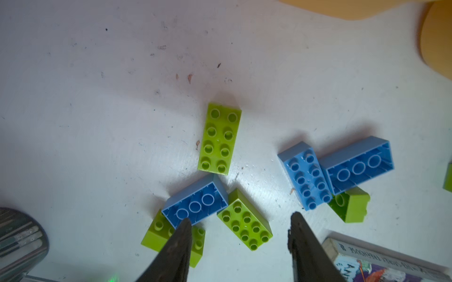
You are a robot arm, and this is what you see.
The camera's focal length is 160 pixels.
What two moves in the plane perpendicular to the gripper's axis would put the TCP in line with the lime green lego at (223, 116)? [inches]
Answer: left: 0.1in / up: 1.5in
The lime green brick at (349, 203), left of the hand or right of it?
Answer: right
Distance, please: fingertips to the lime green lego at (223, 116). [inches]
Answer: about 3.5in
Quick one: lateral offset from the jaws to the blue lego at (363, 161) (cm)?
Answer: right: 14.0cm
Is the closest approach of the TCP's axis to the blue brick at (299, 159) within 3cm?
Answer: no
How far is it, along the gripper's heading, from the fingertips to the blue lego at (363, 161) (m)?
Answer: about 0.071m
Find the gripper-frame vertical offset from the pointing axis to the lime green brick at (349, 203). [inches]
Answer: down: 1.5in
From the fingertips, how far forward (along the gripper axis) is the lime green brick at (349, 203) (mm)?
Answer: about 53mm
